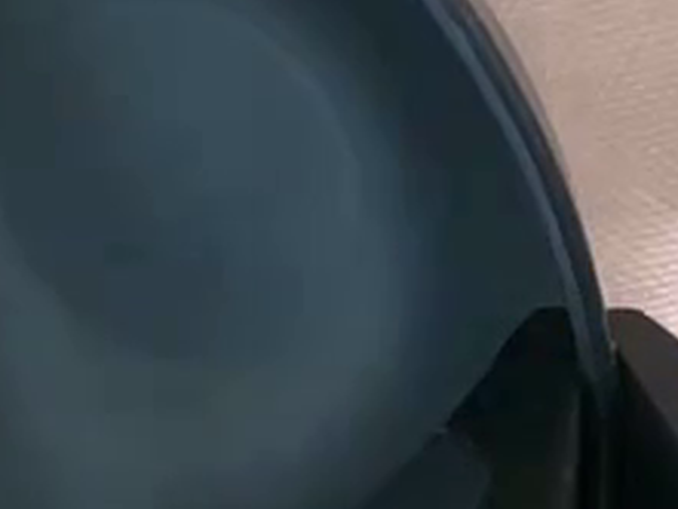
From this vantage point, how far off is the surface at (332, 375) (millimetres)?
151 mm
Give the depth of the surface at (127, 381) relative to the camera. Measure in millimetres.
160 mm
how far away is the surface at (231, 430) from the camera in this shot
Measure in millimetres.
157 mm
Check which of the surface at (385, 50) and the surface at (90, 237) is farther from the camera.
the surface at (90, 237)
